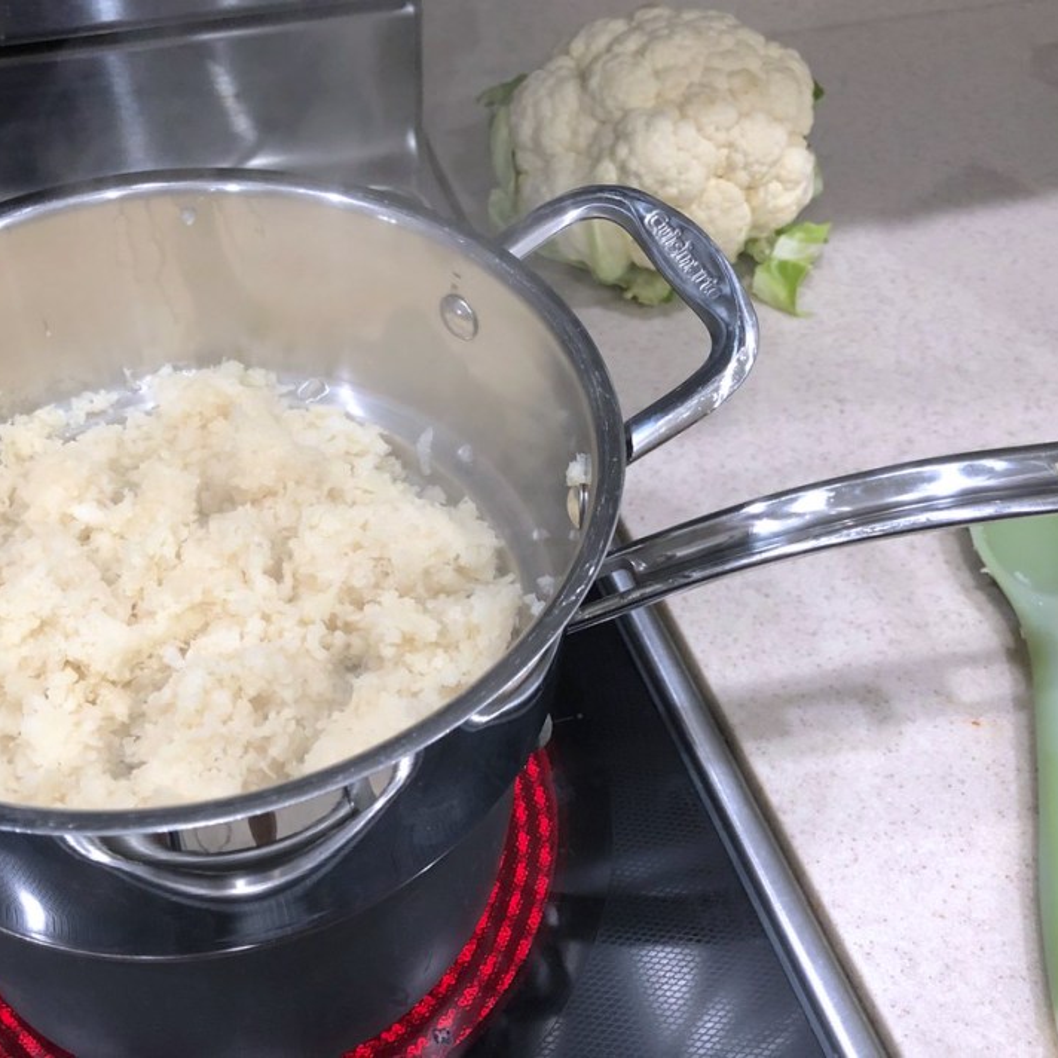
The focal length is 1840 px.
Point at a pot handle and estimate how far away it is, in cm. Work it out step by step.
Pixel: (251, 861)
Endpoints: (78, 855), (415, 768)
Size in pixels = √((415 − 78)² + (855 − 768)²) = 348 px
Actual size ≈ 7.6 cm
Depth = focal length × actual size / size in pixels = 1840 × 7.6 / 348 = 40.2 cm
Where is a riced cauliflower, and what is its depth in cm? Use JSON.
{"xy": [159, 601], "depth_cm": 51.6}
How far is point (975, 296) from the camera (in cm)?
68.2
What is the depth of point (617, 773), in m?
0.529
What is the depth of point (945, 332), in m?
0.668
